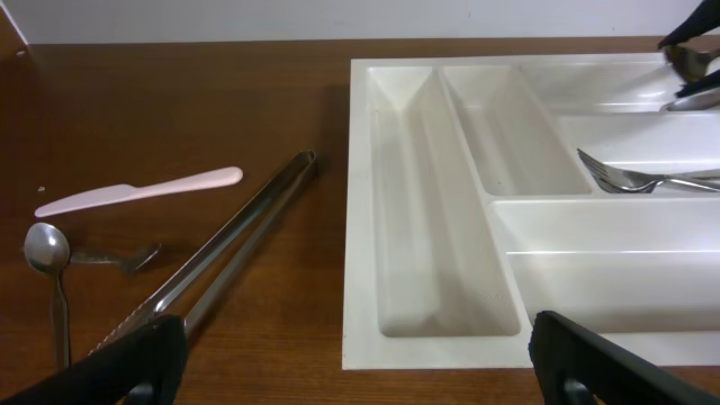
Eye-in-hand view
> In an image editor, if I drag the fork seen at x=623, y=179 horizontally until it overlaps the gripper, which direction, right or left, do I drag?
left
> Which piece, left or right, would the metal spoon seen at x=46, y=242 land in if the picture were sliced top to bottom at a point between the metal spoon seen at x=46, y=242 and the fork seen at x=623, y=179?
left
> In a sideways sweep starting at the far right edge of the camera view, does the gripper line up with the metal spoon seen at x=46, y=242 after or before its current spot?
after
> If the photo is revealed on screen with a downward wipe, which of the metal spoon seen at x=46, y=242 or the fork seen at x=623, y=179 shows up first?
the fork
